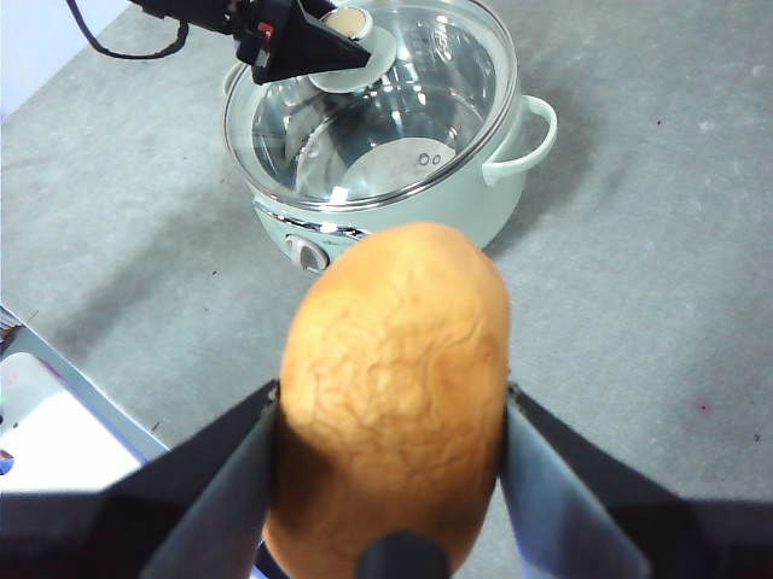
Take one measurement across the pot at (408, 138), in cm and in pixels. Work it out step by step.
Real size ≈ 23.3 cm
Edge pixels: (257, 215), (516, 65)
Apparent size = √((516 − 257)² + (215 − 65)²) = 299 px
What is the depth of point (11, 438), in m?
0.516
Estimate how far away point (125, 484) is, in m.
0.081
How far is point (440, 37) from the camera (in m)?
0.469
